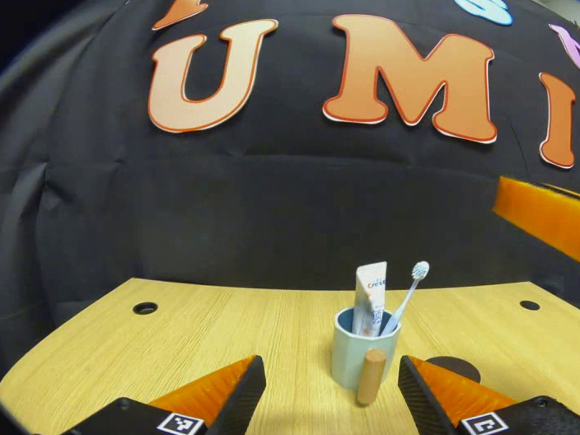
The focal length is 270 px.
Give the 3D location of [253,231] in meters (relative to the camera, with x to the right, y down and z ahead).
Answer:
(-0.081, 0.033, 0.572)

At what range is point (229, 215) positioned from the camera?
0.568 metres

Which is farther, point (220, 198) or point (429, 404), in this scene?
point (220, 198)

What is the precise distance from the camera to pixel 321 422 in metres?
0.206

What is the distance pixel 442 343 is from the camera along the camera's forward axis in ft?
1.084

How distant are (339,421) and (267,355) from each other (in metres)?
0.166

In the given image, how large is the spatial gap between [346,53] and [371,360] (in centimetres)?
59.3

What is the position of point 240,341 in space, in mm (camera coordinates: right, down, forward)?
(-89, 227, 384)

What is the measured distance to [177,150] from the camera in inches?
21.25

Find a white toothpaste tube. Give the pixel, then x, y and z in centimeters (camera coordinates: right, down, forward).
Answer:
(371, 297), at (9.1, 10.3, 27.5)

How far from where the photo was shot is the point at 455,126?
0.452 m

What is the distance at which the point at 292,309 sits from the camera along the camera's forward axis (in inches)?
19.63

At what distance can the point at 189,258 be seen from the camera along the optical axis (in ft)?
2.006

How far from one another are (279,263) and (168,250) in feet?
0.944

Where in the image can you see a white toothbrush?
(409, 293)

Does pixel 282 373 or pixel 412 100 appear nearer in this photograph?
pixel 282 373

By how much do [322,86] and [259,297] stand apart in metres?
0.522

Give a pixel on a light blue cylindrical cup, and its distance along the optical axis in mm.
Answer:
(357, 359), 252 mm

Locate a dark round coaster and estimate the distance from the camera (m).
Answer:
[459,367], 0.262 m

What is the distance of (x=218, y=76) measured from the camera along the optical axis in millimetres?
483

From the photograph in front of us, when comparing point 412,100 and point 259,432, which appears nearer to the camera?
point 259,432
